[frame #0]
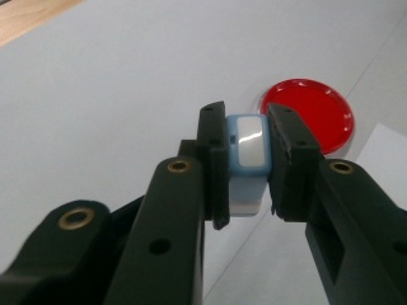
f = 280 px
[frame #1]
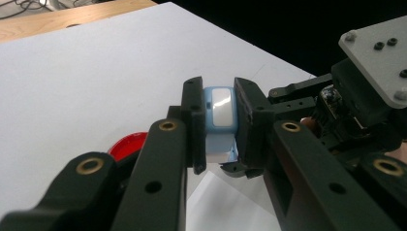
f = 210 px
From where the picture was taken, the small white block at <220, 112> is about 4.0 in away.
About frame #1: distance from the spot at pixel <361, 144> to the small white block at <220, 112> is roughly 4.6 in
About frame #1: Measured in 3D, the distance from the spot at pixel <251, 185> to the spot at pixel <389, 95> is 6.2 in.
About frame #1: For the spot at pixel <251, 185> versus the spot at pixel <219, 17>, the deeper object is the spot at pixel <219, 17>.
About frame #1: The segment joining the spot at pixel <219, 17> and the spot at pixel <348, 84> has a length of 25.3 in.
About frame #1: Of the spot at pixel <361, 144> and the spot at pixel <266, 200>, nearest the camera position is the spot at pixel <361, 144>.
